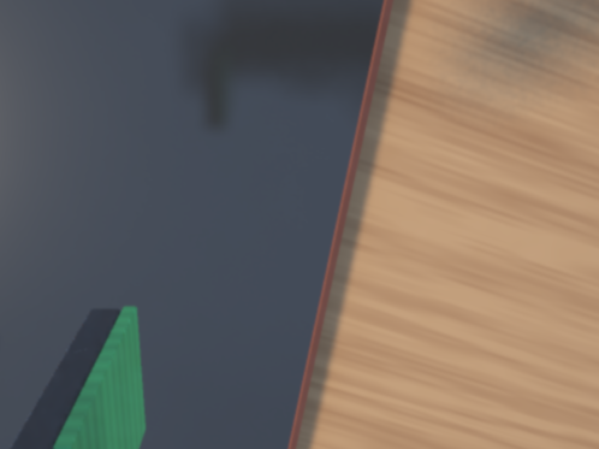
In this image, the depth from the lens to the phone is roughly 6.5 inches.
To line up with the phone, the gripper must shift left.
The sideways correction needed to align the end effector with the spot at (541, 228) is 1.6 inches to the right.
